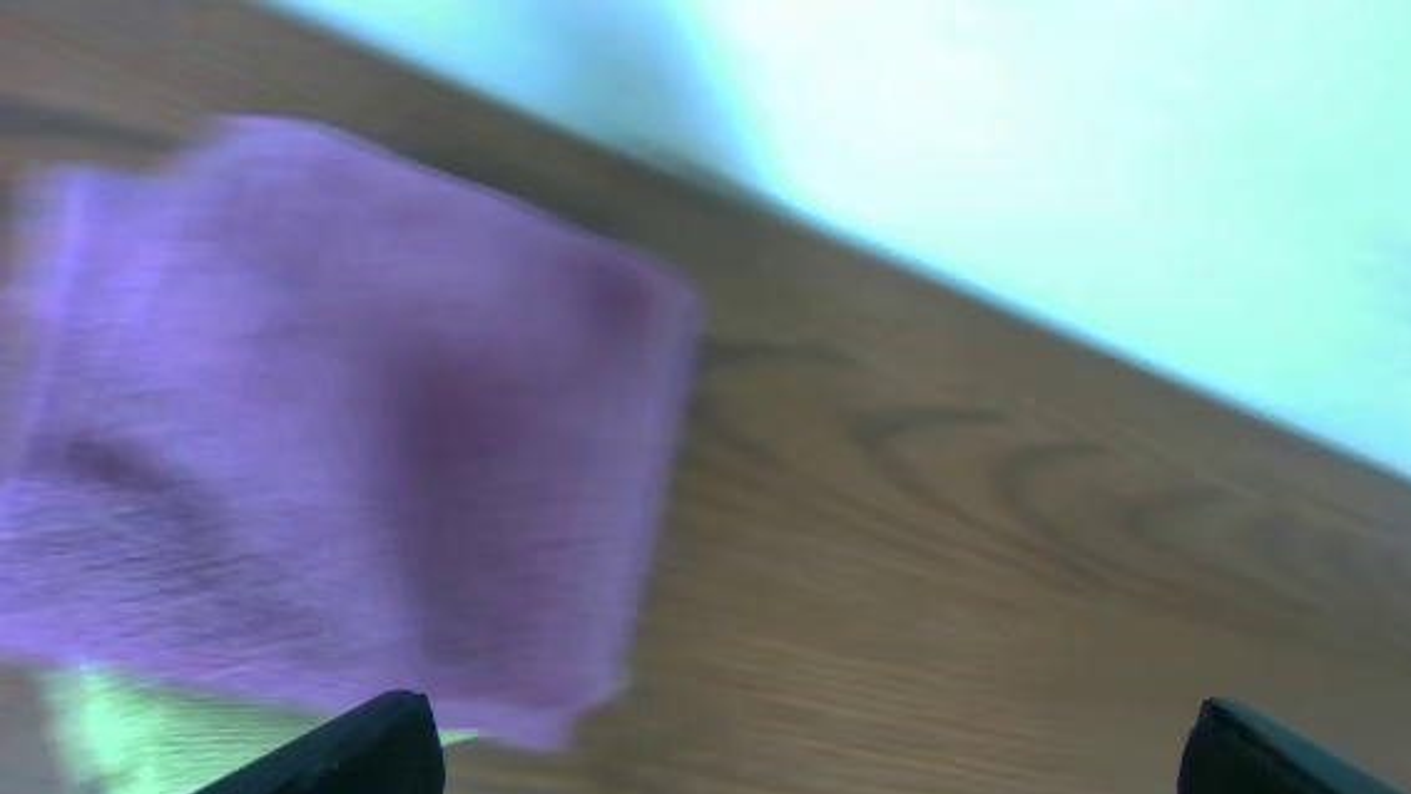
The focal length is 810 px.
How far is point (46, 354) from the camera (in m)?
0.17
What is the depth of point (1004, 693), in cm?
44.0
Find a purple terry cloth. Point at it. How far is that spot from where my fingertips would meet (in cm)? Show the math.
Where the fingertips would meet: pixel (795, 735), depth ~ 9.5 cm
Purple terry cloth: pixel (334, 494), depth ~ 19.4 cm
Forward = object depth - fingertip depth = 19.4 - 9.5 = 9.9 cm
Right of the fingertips ~ -11.3 cm
Down from the fingertips ~ -2.3 cm
Straight-line distance = sqrt(forward**2 + right**2 + down**2) = sqrt(9.9**2 + (-11.3)**2 + (-2.3)**2) = 15.2 cm
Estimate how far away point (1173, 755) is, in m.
0.49
